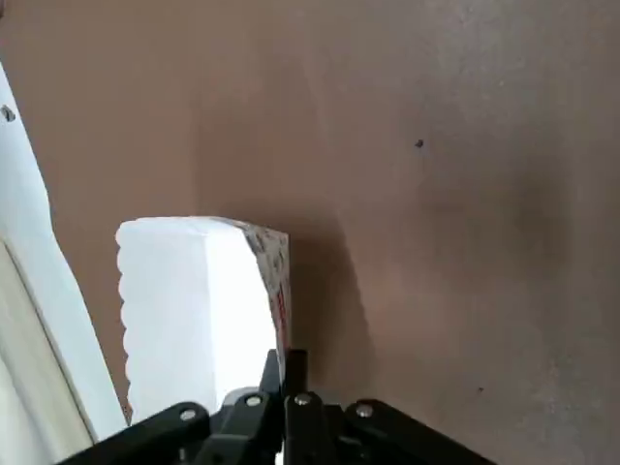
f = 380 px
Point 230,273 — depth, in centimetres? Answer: 18.4cm
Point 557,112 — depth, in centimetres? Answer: 11.4cm
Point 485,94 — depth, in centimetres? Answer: 12.3cm
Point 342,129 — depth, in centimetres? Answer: 15.3cm
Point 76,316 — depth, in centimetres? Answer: 33.9cm
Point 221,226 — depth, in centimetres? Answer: 15.2cm
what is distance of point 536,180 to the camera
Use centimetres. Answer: 12.1cm
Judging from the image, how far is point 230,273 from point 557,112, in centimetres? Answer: 14.6cm
